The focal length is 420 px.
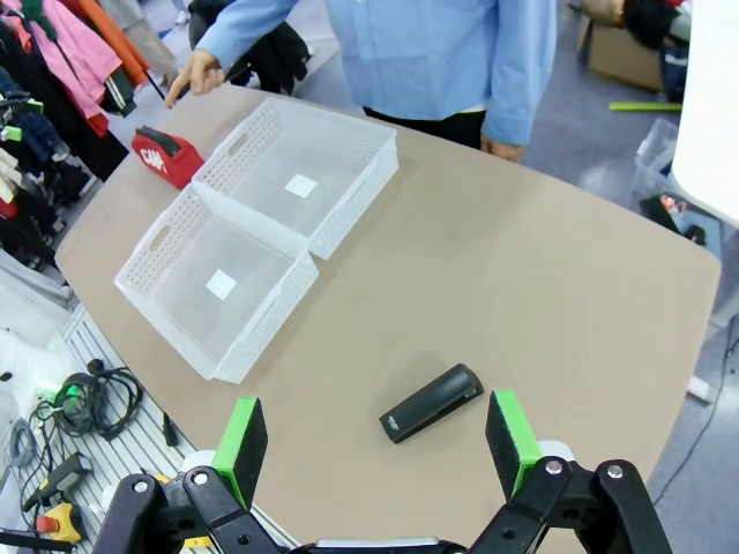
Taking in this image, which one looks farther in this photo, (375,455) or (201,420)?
(201,420)

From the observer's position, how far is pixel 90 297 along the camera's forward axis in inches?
28.15

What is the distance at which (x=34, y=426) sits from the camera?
745 mm

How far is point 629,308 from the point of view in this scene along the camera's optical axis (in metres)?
0.455

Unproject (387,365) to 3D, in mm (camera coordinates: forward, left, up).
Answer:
(509, -21, -97)

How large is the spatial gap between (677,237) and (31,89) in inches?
84.58

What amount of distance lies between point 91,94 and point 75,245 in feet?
3.606

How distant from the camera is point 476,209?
573mm

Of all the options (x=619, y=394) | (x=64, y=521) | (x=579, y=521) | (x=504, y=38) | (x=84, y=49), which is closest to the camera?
(x=579, y=521)

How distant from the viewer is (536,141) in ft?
5.734

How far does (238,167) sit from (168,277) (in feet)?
0.762

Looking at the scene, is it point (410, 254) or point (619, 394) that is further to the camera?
point (410, 254)

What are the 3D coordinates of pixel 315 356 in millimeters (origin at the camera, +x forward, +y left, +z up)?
(538, 71, -91)

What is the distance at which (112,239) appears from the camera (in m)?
0.773

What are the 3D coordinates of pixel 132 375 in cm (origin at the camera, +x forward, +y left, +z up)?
(76.3, 49.4, -18.6)

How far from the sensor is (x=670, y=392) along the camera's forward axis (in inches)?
15.63

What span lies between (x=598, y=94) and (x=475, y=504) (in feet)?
7.024

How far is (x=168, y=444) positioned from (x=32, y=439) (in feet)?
1.620

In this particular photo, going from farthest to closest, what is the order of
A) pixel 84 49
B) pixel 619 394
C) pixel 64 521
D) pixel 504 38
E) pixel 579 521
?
1. pixel 84 49
2. pixel 64 521
3. pixel 504 38
4. pixel 619 394
5. pixel 579 521

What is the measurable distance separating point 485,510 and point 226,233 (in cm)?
56.4

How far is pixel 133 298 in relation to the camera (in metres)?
0.581

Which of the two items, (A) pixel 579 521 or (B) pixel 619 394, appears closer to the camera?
(A) pixel 579 521

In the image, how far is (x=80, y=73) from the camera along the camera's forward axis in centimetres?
132.5
